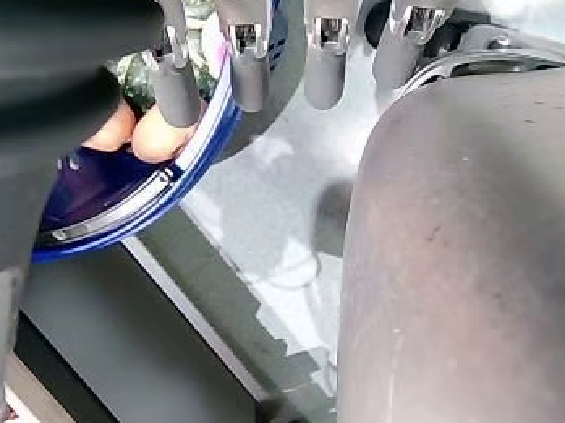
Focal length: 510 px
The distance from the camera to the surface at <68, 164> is 55cm.
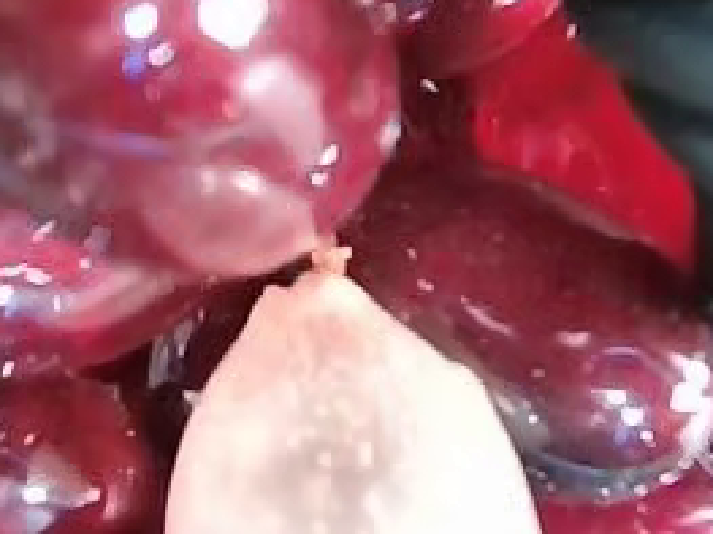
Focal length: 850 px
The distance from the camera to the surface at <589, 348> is 8cm.
